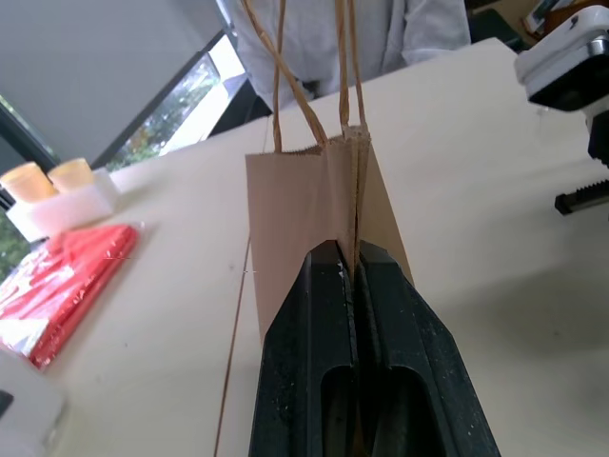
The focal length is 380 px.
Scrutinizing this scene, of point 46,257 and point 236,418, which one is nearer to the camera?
point 236,418

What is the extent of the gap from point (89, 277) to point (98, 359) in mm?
108

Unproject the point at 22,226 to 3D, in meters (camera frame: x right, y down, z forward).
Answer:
(-0.416, -0.004, 0.542)

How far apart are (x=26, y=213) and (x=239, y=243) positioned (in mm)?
352

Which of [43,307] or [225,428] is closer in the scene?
[225,428]

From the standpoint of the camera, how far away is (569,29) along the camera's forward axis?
0.582 ft

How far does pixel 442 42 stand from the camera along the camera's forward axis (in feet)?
2.296

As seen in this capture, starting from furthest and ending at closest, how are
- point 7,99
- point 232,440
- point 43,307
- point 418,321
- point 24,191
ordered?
point 7,99 → point 24,191 → point 43,307 → point 232,440 → point 418,321

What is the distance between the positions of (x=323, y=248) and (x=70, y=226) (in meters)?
0.596

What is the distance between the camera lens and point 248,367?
297 millimetres

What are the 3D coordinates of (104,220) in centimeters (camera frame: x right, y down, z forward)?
(-31.2, -1.4, 57.4)

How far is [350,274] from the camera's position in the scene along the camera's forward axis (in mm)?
77

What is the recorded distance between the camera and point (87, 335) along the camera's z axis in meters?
0.395

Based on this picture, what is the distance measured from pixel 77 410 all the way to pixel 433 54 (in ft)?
2.475

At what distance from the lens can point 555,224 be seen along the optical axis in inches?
11.45

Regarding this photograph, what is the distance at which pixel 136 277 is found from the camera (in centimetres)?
44.3

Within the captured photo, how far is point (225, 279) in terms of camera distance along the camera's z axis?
0.384 meters

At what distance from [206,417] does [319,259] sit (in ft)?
0.830

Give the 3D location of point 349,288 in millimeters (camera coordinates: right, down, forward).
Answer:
(8, 11, 73)

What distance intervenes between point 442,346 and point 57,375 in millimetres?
423

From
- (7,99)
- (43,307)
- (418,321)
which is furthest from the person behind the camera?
(7,99)

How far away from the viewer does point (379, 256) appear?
0.078 metres

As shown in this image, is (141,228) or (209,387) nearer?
(209,387)
